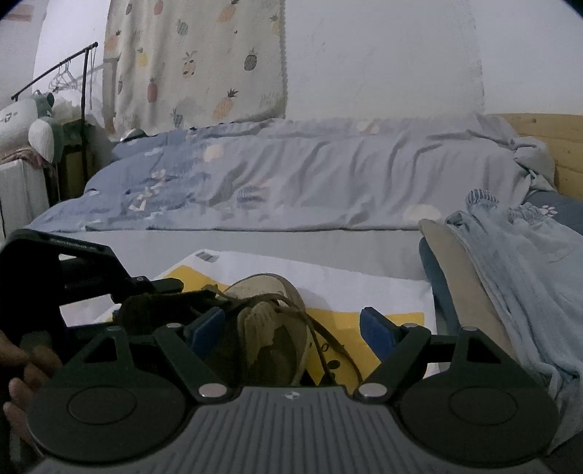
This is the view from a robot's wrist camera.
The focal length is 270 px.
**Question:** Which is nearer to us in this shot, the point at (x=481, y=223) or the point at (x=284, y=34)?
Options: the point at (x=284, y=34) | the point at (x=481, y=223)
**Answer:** the point at (x=481, y=223)

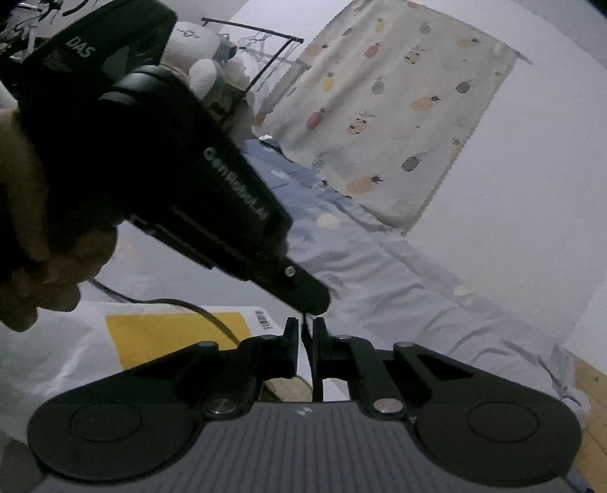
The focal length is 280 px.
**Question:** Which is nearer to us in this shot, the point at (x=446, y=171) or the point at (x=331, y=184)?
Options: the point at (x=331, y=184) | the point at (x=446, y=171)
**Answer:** the point at (x=446, y=171)

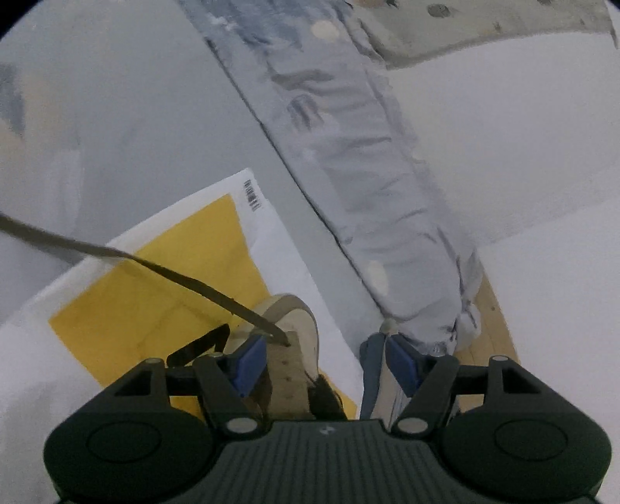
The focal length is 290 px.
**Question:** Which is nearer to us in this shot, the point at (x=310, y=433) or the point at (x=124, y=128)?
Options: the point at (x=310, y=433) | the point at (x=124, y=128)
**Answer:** the point at (x=310, y=433)

